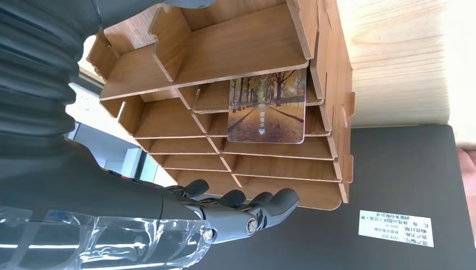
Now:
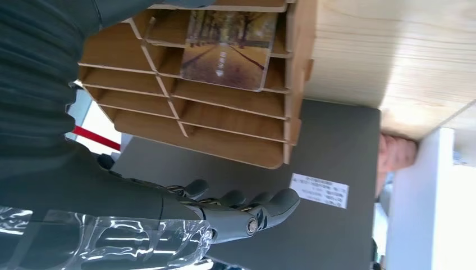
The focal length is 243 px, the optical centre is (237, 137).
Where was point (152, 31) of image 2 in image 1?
[198, 102]
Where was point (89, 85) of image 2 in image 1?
[154, 153]
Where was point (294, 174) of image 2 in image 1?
[361, 211]
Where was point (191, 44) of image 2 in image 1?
[233, 110]
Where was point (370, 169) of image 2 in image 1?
[455, 195]
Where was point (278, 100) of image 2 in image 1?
[322, 143]
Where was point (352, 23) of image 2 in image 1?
[386, 50]
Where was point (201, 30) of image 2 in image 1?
[240, 96]
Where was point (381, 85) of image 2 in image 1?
[443, 100]
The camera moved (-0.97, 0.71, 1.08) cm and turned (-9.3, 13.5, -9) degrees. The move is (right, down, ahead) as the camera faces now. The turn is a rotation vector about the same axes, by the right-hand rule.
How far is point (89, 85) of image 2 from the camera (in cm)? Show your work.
Match in image 1: (154, 153)
Lens distortion: small
Without the rotation = (154, 153) rotated by (9.3, -13.5, 9) degrees = (84, 93)
Parallax in y = 93 − 85 = 8 px, too small to triangulate
Depth by eye ≈ 23.2 cm
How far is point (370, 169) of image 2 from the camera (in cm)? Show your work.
Match in image 1: (455, 195)
Lens distortion: small
Without the rotation = (455, 195) rotated by (9.3, -13.5, 9) degrees = (358, 172)
Parallax in x = 358 − 370 = -12 px
Pixels from centre = 358 − 237 = 121 px
Depth = (focal length × move right − pixels from centre × move ahead) ÷ parallax = (243 × (-0.97) − 121 × 1.08) ÷ (-12) = (-235.71 − 130.68) ÷ (-12) = -366.39 ÷ (-12) = 30.5 cm
